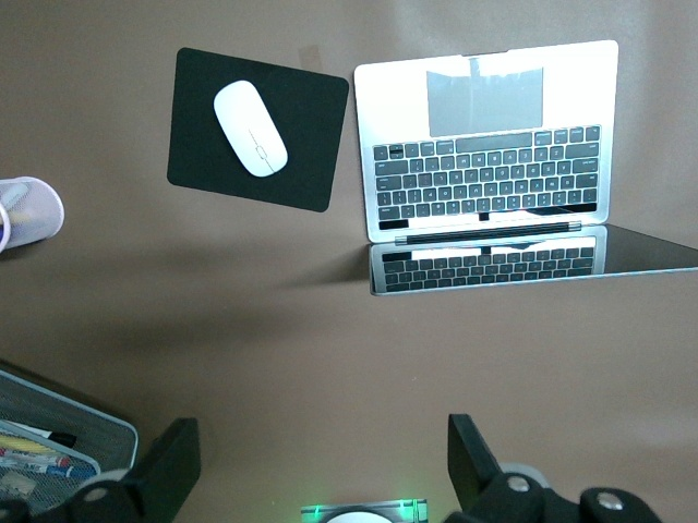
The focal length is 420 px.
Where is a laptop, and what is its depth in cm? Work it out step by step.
Pixel: (485, 147)
Opposite edges: (363, 178), (611, 157)
Apparent span = √((611 - 363)² + (178 - 157)²) = 249 px
Actual span ≈ 30.1 cm
Distance from the camera = focal length · actual span / apparent span = 420 · 30.1 / 249 = 50.8 cm
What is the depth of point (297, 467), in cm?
63.7
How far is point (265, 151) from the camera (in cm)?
50.1
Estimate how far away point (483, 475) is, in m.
0.113
